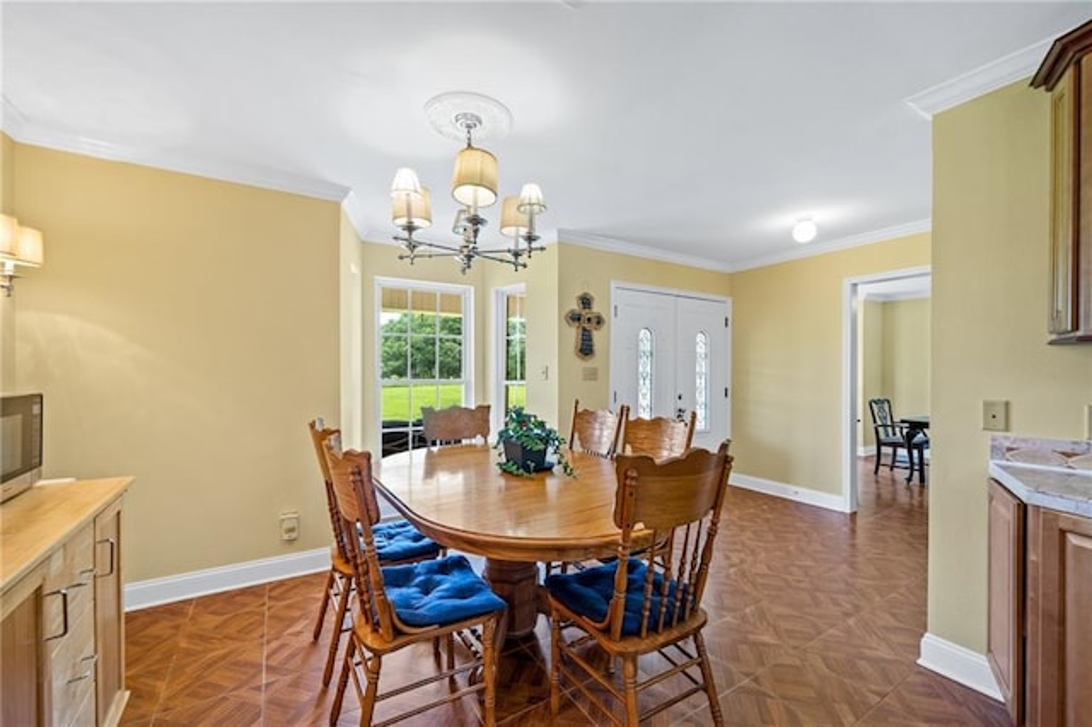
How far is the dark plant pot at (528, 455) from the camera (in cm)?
230.9
